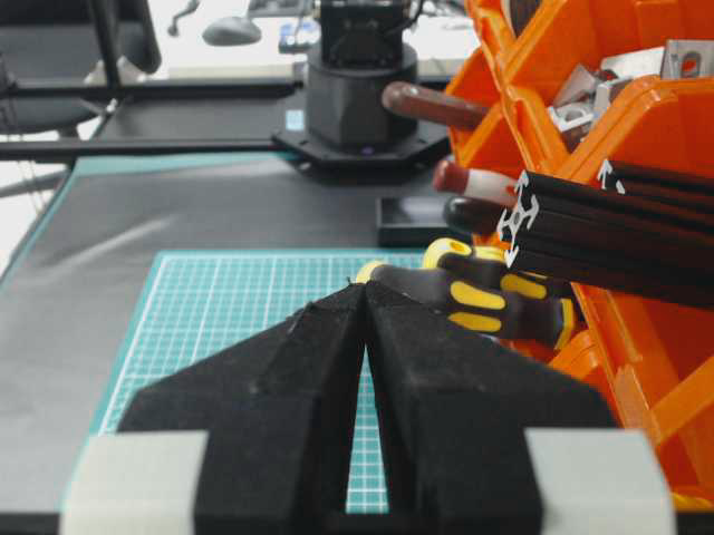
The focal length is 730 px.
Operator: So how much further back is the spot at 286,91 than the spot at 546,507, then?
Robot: 73.8 cm
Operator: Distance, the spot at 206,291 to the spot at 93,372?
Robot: 10.1 cm
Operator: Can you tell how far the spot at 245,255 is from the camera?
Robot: 56.9 cm
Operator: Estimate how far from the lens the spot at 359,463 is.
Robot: 41.8 cm
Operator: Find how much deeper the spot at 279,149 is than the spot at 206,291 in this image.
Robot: 15.7 cm
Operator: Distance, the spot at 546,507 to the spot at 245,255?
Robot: 51.4 cm
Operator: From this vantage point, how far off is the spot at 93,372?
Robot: 47.9 cm
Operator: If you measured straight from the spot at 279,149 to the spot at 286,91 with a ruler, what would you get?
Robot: 13.8 cm
